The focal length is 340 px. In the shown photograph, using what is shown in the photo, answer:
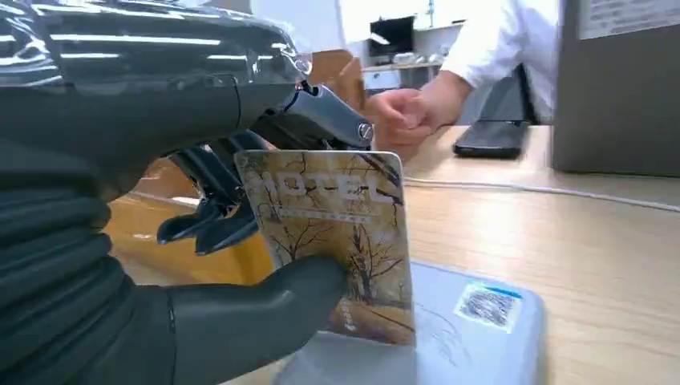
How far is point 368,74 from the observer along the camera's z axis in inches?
113.56

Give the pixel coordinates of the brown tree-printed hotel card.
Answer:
[337,241]

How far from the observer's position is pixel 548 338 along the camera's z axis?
6.05 inches
